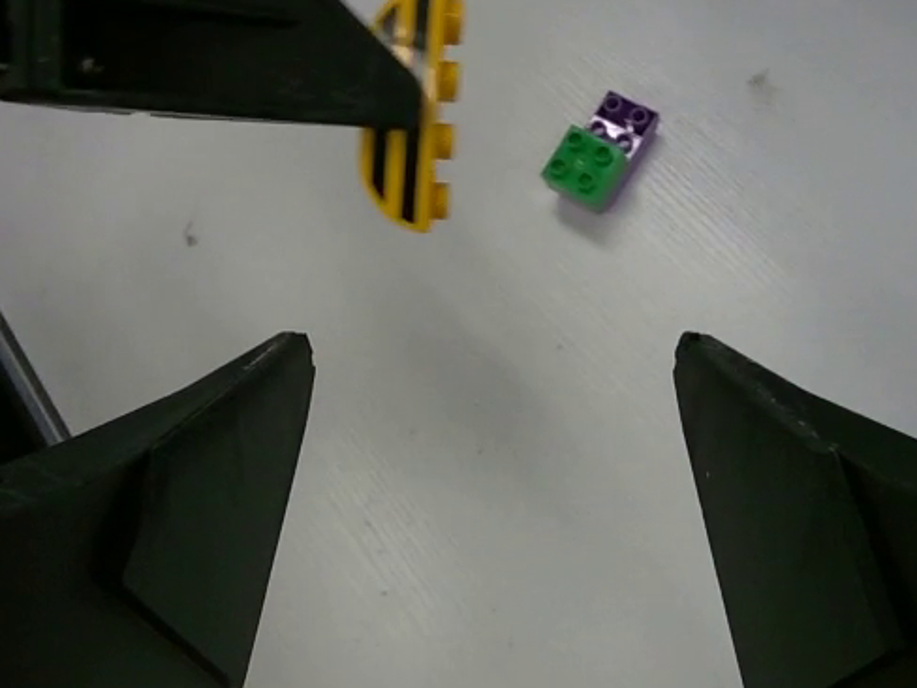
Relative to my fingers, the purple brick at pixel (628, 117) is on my right.
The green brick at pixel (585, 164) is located 9.2 in from the end effector's fingertips.
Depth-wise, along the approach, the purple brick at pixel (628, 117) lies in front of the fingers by 8.8 in.
